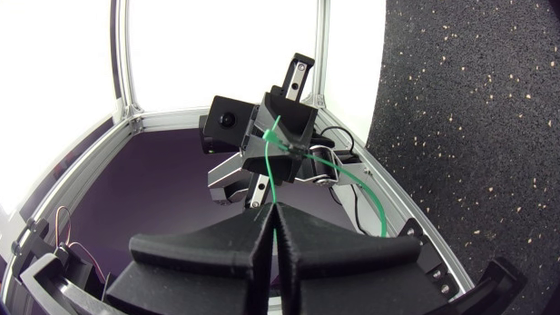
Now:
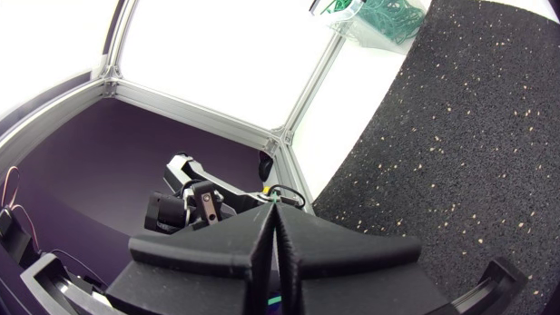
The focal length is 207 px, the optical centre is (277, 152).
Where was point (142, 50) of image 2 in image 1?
[151, 79]
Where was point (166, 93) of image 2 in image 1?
[191, 107]
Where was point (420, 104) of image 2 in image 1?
[418, 7]
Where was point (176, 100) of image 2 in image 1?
[202, 108]
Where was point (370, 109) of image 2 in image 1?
[380, 36]
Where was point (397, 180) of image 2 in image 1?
[431, 81]
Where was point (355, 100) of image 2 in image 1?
[363, 36]
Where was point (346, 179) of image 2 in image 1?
[387, 106]
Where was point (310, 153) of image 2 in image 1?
[346, 104]
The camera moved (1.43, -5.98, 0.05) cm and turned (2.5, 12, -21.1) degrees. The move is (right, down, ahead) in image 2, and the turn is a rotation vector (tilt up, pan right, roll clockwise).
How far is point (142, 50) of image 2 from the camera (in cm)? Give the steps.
Same point in image 1: (151, 79)
Lens distortion: too large to triangulate
Estimated depth: about 56.4 cm
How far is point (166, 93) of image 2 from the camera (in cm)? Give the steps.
Same point in image 1: (191, 107)
Lens distortion: too large to triangulate
Estimated depth: about 65.6 cm
